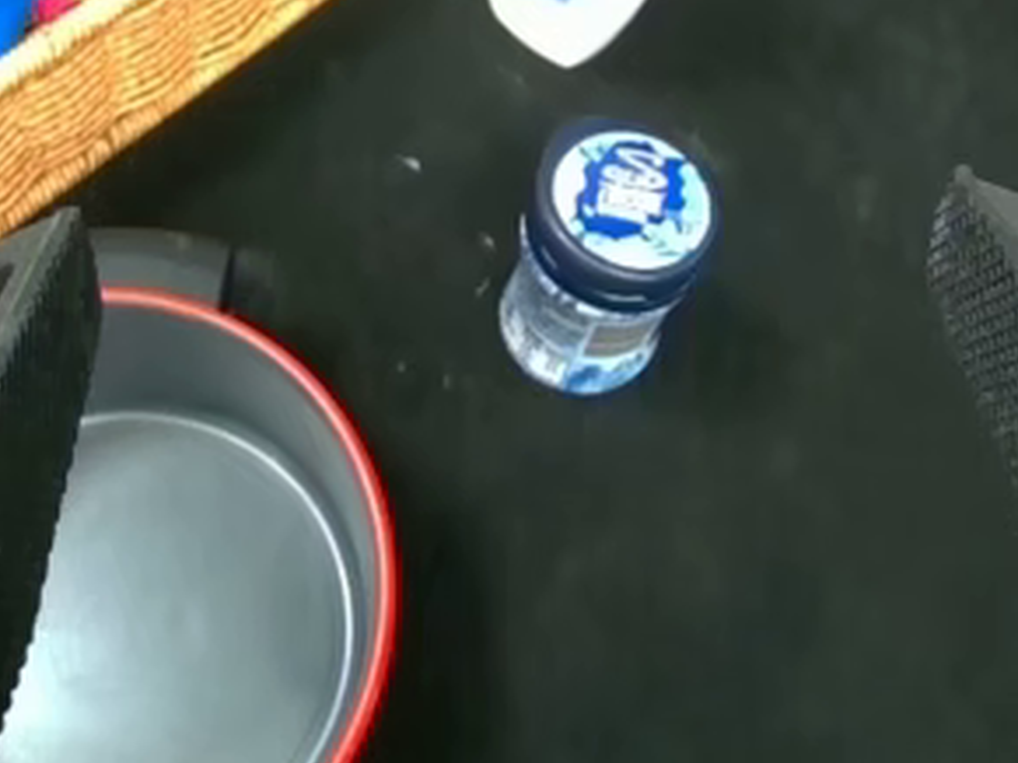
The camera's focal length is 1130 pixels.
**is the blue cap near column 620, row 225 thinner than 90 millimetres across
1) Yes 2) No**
1)

